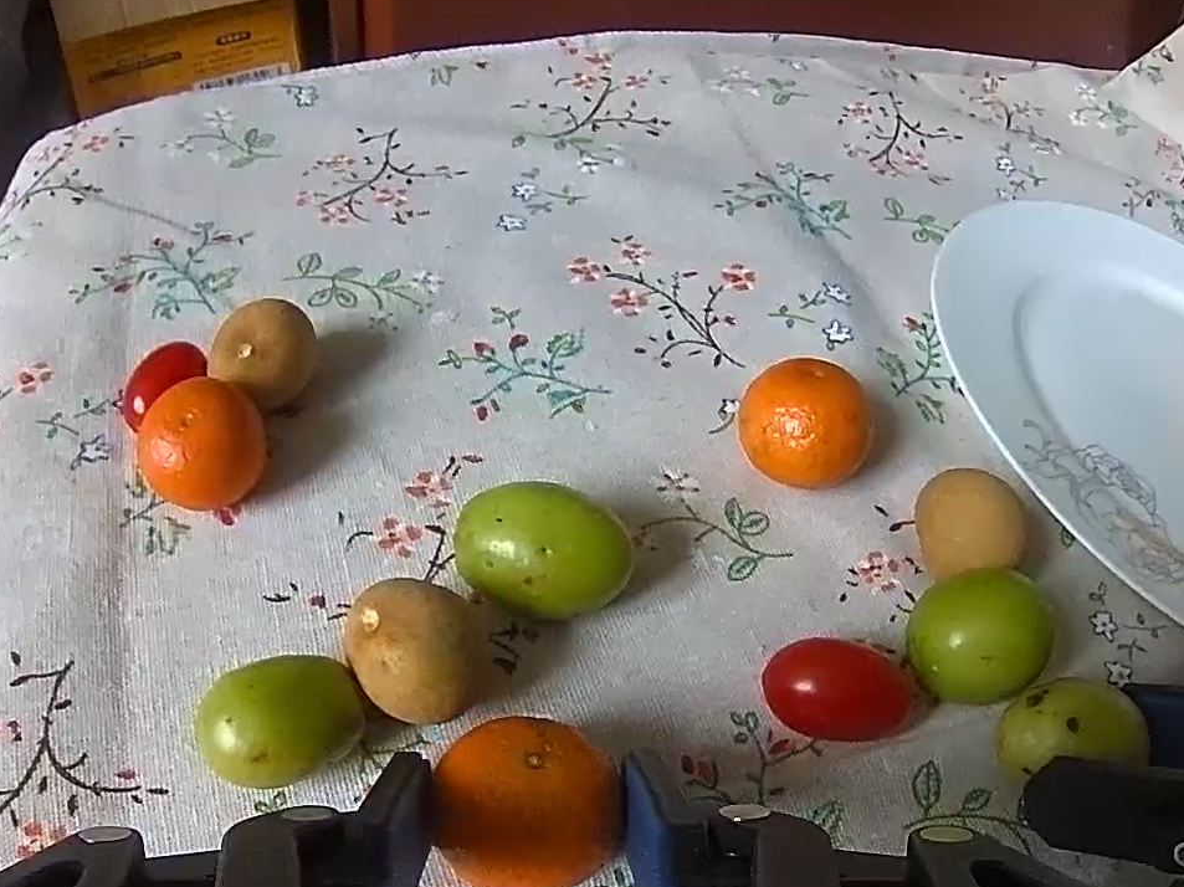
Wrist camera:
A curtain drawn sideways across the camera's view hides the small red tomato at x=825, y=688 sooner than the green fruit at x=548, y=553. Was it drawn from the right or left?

right

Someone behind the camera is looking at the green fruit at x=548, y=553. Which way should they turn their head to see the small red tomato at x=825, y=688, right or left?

right

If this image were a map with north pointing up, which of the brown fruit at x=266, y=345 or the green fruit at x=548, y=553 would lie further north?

the brown fruit

